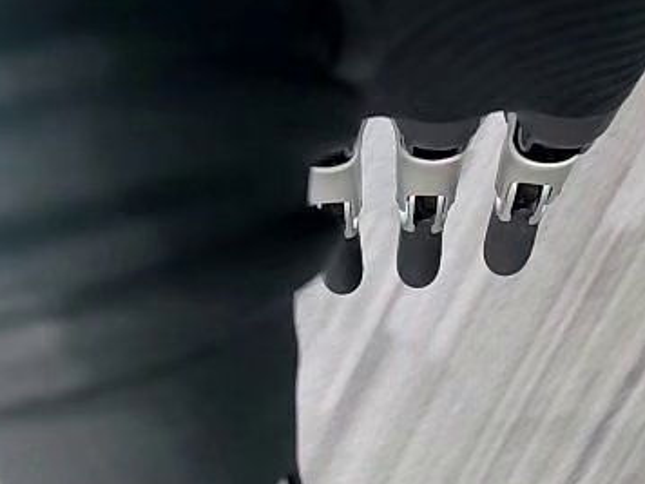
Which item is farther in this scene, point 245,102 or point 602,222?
point 602,222

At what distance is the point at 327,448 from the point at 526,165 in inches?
24.53

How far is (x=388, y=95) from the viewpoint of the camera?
0.271 feet

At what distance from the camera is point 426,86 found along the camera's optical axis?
0.083m

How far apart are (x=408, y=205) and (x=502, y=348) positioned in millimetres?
481

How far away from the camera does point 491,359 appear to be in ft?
1.965

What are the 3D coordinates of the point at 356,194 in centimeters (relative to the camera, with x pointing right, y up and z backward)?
(0.9, 1.2, -15.2)

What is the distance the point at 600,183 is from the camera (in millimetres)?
578

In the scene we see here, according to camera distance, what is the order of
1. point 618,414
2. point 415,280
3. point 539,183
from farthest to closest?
point 618,414 → point 415,280 → point 539,183

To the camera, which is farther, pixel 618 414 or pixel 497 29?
pixel 618 414

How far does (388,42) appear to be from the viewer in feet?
0.238

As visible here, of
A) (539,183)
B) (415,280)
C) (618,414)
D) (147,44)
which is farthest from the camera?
(618,414)

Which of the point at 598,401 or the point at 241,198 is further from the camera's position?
the point at 598,401

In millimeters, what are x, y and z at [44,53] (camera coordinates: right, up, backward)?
(-21, 14, -46)

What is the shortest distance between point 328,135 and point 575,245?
1.899 ft

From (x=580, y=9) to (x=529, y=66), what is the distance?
10mm

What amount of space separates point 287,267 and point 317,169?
0.076 metres

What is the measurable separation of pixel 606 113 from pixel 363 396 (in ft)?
2.001

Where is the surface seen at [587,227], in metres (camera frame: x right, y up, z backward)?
(0.285, 0.016, -0.575)

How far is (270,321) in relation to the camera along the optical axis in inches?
2.51

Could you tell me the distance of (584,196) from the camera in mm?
584

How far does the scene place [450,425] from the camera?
608 mm

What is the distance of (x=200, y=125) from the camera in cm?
5.2
